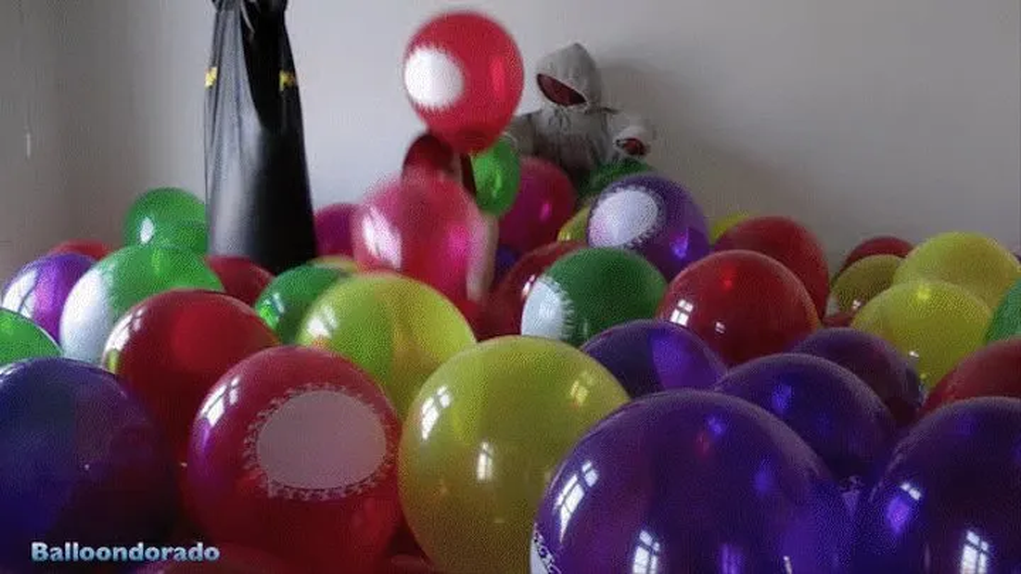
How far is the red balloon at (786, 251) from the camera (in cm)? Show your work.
Edges: (718, 235), (827, 305)
Physical size ≈ 26.4 cm
Size in the image = √((827 - 718)² + (305 - 235)²) = 130 px
Focal length ≈ 1170 px
Depth = focal length × physical size / size in the image = 1170 × 26.4 / 130 = 237.6 cm
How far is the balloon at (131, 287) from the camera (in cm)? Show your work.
Edges: (58, 343), (204, 258)
Physical size ≈ 26.4 cm
Size in the image = √((204 - 58)² + (343 - 258)²) = 169 px
Depth = focal length × physical size / size in the image = 1170 × 26.4 / 169 = 182.8 cm
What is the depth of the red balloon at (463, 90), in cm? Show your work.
Edges: (463, 9), (463, 154)
Physical size ≈ 27.1 cm
Size in the image = 154 - 9 = 145 px
Depth = focal length × physical size / size in the image = 1170 × 27.1 / 145 = 218.7 cm
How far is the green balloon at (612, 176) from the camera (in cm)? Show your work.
Edges: (579, 195), (648, 164)
Physical size ≈ 20.2 cm
Size in the image = √((648 - 579)² + (195 - 164)²) = 76 px
Depth = focal length × physical size / size in the image = 1170 × 20.2 / 76 = 311.0 cm
